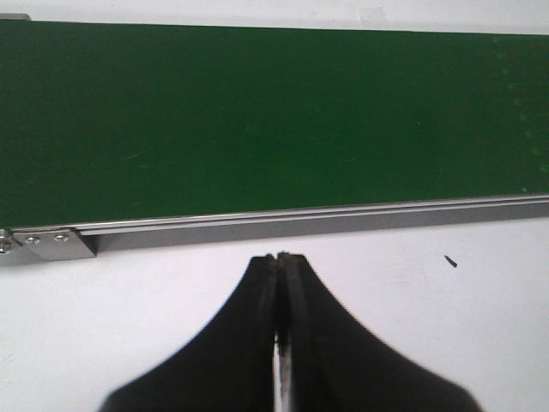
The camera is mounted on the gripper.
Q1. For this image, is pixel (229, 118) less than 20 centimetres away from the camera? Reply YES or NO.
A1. NO

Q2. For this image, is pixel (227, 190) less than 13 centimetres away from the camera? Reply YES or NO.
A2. NO

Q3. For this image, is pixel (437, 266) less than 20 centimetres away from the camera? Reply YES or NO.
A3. NO

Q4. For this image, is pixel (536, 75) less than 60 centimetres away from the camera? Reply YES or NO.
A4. YES

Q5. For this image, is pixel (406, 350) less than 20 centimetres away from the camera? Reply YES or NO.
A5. NO

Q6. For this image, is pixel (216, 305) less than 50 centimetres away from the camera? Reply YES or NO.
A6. YES

